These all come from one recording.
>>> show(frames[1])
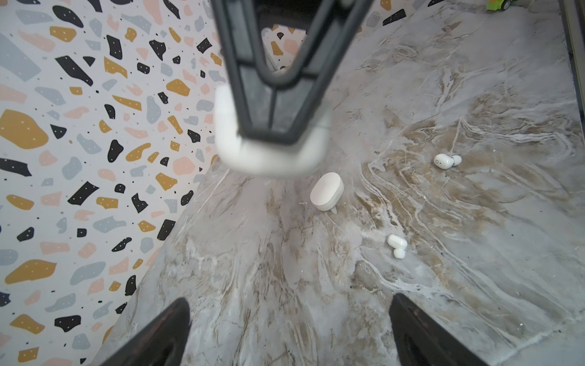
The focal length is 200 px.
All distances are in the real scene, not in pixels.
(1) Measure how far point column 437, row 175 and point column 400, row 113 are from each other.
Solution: ~13.3 cm
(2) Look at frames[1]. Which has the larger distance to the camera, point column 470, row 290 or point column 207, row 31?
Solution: point column 207, row 31
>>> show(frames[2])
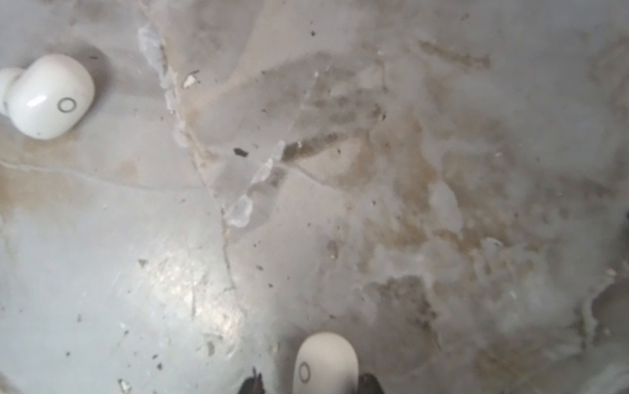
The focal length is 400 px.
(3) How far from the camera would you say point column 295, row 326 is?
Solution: ~10.9 cm
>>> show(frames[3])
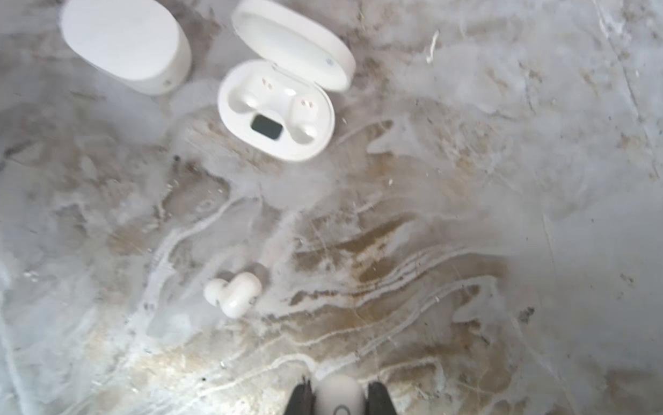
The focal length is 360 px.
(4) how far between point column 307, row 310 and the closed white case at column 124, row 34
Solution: ~15.4 cm
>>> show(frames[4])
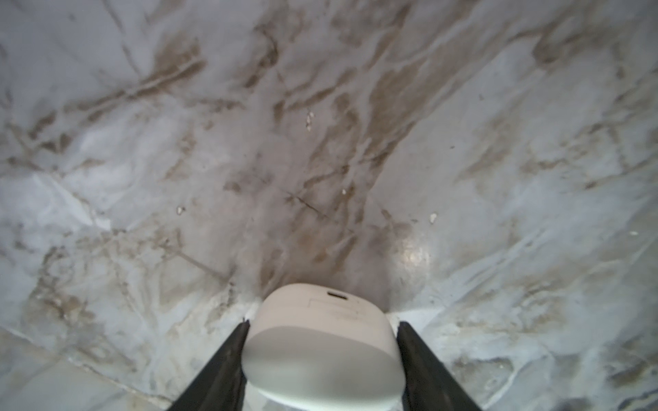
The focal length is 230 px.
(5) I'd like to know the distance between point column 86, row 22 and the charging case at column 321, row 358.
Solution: ~13.2 cm
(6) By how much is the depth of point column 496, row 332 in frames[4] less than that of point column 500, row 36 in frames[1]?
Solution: 21.4 cm
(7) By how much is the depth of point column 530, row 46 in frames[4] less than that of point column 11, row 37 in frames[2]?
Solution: 3.6 cm
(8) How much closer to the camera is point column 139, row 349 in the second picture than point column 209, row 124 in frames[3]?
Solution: 8.4 cm
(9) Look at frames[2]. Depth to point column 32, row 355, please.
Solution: ~11.4 cm
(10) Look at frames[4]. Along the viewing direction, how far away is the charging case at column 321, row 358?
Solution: ~7.6 cm
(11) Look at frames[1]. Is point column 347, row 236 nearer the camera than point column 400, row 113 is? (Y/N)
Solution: Y
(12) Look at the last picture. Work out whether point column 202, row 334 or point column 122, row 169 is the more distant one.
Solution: point column 202, row 334
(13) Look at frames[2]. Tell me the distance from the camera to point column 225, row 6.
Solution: ~10.4 cm
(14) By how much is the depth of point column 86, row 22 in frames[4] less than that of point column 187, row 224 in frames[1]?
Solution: 46.2 cm
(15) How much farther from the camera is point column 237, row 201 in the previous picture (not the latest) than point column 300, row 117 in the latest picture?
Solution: 10.9 cm
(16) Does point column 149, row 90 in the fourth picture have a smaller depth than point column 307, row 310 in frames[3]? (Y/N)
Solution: Y
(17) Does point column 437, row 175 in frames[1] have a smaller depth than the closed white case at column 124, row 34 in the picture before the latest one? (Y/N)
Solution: N
